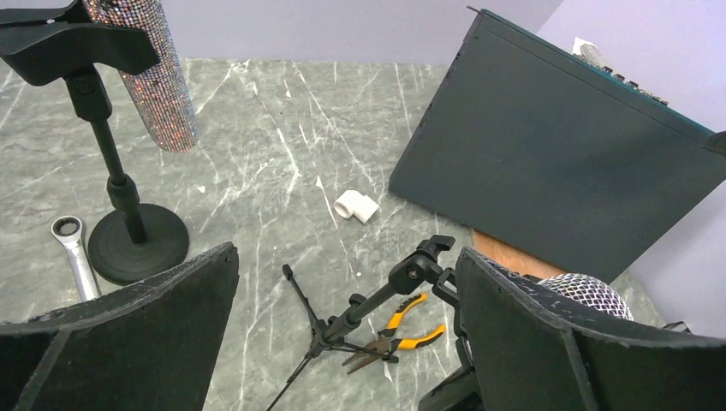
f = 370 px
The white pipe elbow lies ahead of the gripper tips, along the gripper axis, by twenty-nine centimetres.
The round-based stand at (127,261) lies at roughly forty-four centimetres from the camera.
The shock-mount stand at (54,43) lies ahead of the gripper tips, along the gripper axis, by twelve centimetres.
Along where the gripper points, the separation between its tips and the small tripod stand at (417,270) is four centimetres.
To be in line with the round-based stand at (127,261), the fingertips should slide twenty-eight centimetres left.
